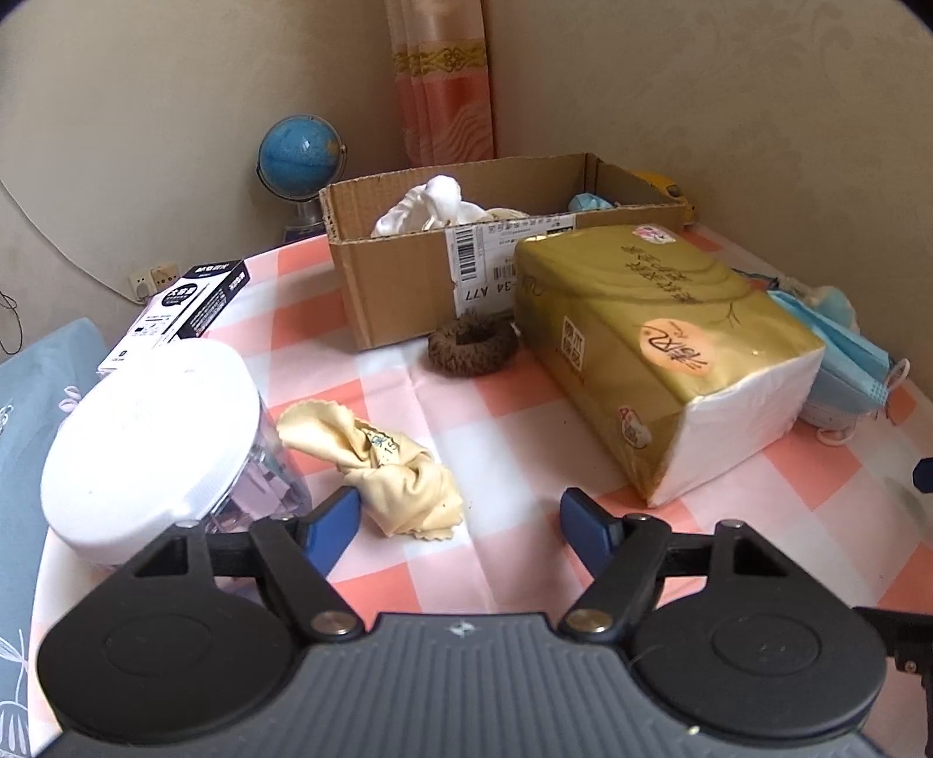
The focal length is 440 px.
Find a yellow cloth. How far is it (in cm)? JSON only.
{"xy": [409, 493], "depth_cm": 13.6}
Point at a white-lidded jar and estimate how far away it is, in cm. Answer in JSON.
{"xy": [173, 441], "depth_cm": 11.9}
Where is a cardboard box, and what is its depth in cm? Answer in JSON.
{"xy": [182, 311], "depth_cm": 28.8}
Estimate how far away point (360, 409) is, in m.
0.218
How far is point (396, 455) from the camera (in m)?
0.146
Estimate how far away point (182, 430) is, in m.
0.123
